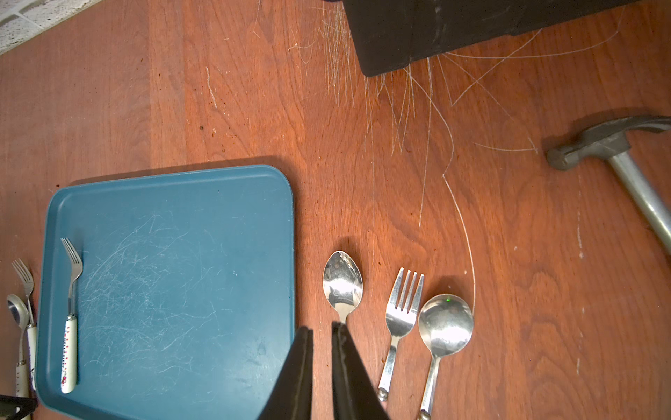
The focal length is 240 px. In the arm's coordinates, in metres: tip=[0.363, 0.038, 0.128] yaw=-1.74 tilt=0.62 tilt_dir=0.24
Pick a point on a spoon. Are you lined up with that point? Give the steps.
Spoon: pixel (343, 283)
Spot straight below the gripper: (328, 341)
Gap right in the picture ≈ -0.015 m, ignoring height (the point only appears right of the landing spot because of the viewpoint)
Gap up in the picture ≈ 0.000 m
Picture right, in the arm's axes = (cos(yaw), sin(yaw)) = (cos(-1.74), sin(-1.74)) = (-0.168, -0.986)
Picture up, in the arm's axes = (-sin(yaw), cos(yaw)) = (0.986, -0.168)
Move = gap right × picture right + gap up × picture up = -0.015 × (-0.168, -0.986) + 0.000 × (0.986, -0.168) = (0.003, 0.015) m
New position = tip + move = (0.363, 0.038) + (0.003, 0.015) = (0.366, 0.053) m
Length of the move = √(0.003² + 0.015²) = 0.015 m
Lined up (within 0.02 m)? 0.015 < 0.02, so yes
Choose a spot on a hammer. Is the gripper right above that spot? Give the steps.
Hammer: pixel (602, 142)
Spot straight below the gripper: (328, 341)
Gap right in the picture ≈ 0.157 m
Gap up in the picture ≈ 0.095 m
Picture right, in the arm's axes = (cos(yaw), sin(yaw)) = (cos(-1.74), sin(-1.74)) = (-0.168, -0.986)
Picture up, in the arm's axes = (-sin(yaw), cos(yaw)) = (0.986, -0.168)
Move = gap right × picture right + gap up × picture up = 0.157 × (-0.168, -0.986) + 0.095 × (0.986, -0.168) = (0.067, -0.171) m
New position = tip + move = (0.363, 0.038) + (0.067, -0.171) = (0.430, -0.133) m
Length of the move = √(0.067² + (-0.171)²) = 0.184 m
Lined up (within 0.02 m)? 0.184 ≥ 0.02, so no
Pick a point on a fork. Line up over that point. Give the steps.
Fork: pixel (68, 368)
Spot straight below the gripper: (328, 341)
Gap right in the picture ≈ -0.370 m
Gap up in the picture ≈ -0.121 m
Picture right, in the arm's axes = (cos(yaw), sin(yaw)) = (cos(-1.74), sin(-1.74)) = (-0.168, -0.986)
Picture up, in the arm's axes = (-sin(yaw), cos(yaw)) = (0.986, -0.168)
Move = gap right × picture right + gap up × picture up = -0.370 × (-0.168, -0.986) + (-0.121) × (0.986, -0.168) = (-0.057, 0.385) m
New position = tip + move = (0.363, 0.038) + (-0.057, 0.385) = (0.306, 0.423) m
Length of the move = √((-0.057)² + 0.385²) = 0.389 m
Lined up before moving (within 0.02 m)? 0.389 ≥ 0.02, so no
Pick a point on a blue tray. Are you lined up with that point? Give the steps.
Blue tray: pixel (185, 283)
Spot straight below the gripper: (328, 341)
Gap right in the picture ≈ -0.195 m
Gap up in the picture ≈ -0.013 m, ignoring height (the point only appears above the landing spot because of the viewpoint)
Picture right, in the arm's axes = (cos(yaw), sin(yaw)) = (cos(-1.74), sin(-1.74)) = (-0.168, -0.986)
Picture up, in the arm's axes = (-sin(yaw), cos(yaw)) = (0.986, -0.168)
Move = gap right × picture right + gap up × picture up = -0.195 × (-0.168, -0.986) + (-0.013) × (0.986, -0.168) = (0.020, 0.194) m
New position = tip + move = (0.363, 0.038) + (0.020, 0.194) = (0.383, 0.232) m
Length of the move = √(0.020² + 0.194²) = 0.195 m
Lined up (within 0.02 m)? 0.195 ≥ 0.02, so no
